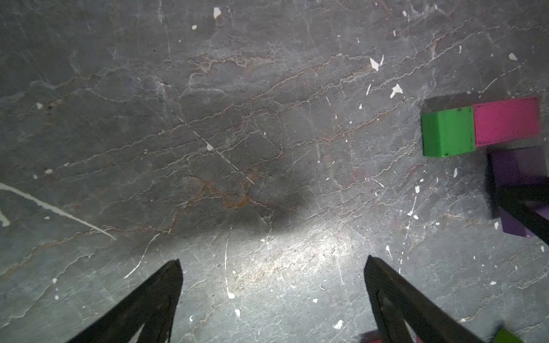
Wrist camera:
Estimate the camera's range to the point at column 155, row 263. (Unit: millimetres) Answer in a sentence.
Along the camera's viewing axis, the point at column 155, row 263 is 122 mm out.
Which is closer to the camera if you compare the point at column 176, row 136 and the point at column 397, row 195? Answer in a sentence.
In this photo, of the point at column 176, row 136 and the point at column 397, row 195, the one closer to the camera is the point at column 176, row 136.
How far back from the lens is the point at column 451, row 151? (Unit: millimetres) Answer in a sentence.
The estimated depth of the point at column 451, row 151 from the camera is 135 mm.
